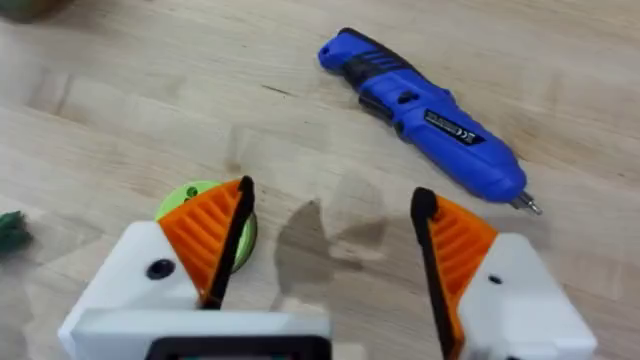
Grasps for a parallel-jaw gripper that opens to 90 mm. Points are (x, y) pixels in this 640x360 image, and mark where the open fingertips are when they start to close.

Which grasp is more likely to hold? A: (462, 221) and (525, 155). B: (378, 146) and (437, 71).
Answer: B

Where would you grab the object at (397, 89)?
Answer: [[389, 145], [447, 83]]

